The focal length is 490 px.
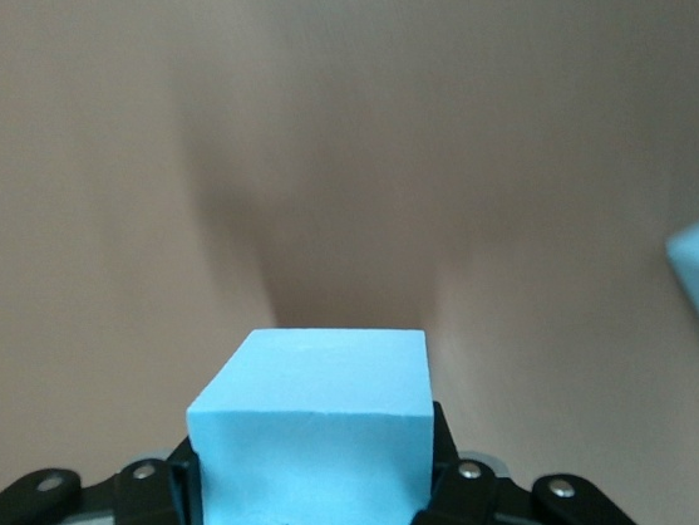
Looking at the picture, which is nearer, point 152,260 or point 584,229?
point 584,229

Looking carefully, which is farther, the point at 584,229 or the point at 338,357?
the point at 584,229

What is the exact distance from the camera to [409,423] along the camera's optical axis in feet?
0.372

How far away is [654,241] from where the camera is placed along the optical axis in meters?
0.180

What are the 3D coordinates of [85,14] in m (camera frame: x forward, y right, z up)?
(0.192, -0.105, 0.099)

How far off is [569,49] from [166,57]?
0.152 metres

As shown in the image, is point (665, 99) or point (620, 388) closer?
point (665, 99)

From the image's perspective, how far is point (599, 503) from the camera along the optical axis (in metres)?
0.100

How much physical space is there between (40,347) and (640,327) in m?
0.263

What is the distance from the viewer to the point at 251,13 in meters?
0.183

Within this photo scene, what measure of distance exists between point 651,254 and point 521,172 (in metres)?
0.058

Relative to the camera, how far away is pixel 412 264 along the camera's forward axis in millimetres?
196

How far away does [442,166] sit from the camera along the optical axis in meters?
0.185

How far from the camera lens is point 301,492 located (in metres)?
0.119

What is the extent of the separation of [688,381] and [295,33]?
0.205 metres

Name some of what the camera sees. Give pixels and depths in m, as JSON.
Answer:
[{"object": "light blue foam cube", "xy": [313, 446], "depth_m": 0.117}]

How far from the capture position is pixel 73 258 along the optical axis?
21.7 cm

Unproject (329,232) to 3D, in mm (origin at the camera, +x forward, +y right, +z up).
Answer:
(198, -8, 12)
